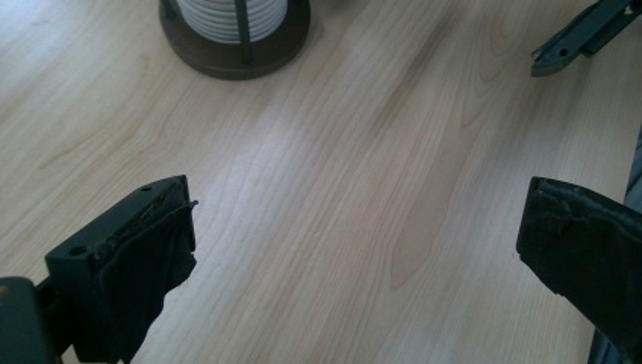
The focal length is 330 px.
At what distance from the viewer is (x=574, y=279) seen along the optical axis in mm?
67

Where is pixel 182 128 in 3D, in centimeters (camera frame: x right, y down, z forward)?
(-9.2, -3.6, 21.7)

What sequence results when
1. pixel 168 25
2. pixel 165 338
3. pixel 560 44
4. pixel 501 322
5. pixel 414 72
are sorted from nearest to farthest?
1. pixel 560 44
2. pixel 165 338
3. pixel 501 322
4. pixel 168 25
5. pixel 414 72

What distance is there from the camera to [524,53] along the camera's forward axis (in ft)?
0.879

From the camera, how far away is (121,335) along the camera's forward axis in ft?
0.207

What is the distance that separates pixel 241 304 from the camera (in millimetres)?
189

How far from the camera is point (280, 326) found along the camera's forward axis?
188 millimetres

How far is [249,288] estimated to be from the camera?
192 millimetres

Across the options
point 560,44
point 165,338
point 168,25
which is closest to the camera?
point 560,44

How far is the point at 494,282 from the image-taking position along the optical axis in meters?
0.209

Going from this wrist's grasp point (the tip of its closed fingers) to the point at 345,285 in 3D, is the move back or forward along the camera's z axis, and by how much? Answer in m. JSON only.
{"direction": "forward", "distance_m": 0.085}

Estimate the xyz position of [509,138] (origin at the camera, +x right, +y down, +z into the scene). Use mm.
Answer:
(139, -32, 242)

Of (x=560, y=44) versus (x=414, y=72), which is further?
(x=414, y=72)

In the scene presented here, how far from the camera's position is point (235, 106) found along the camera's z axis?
22.6 cm

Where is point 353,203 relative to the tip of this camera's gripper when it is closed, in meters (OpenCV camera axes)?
(0.012, 0.007, 0.101)

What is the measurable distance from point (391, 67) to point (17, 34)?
0.864 feet

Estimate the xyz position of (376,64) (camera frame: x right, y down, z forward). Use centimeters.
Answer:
(4.2, -8.9, 24.9)

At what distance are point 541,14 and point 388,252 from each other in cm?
25.3

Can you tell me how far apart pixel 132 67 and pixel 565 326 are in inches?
13.10

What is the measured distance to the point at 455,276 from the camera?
0.680 ft

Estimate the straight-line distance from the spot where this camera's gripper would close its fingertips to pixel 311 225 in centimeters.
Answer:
9.7

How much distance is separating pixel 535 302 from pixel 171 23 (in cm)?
30.5

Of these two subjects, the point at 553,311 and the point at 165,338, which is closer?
the point at 165,338

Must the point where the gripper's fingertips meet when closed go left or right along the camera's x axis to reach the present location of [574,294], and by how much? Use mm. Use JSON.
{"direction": "right", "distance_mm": 43}

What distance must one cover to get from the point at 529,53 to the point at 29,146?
369 mm

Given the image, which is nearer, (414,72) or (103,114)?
(103,114)

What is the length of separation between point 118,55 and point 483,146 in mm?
267
